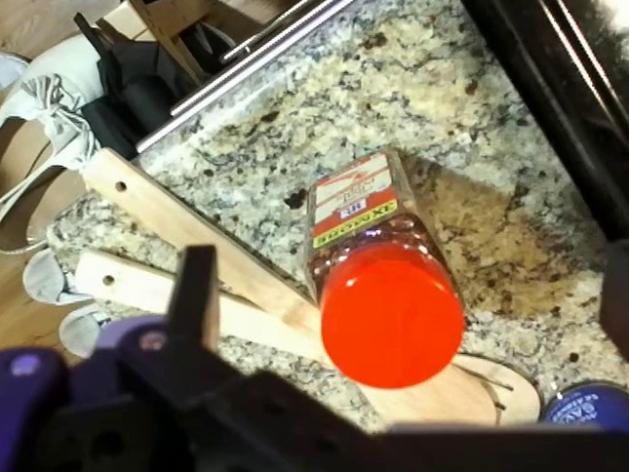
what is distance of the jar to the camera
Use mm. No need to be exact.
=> About 271mm
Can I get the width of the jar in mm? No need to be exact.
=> About 54mm
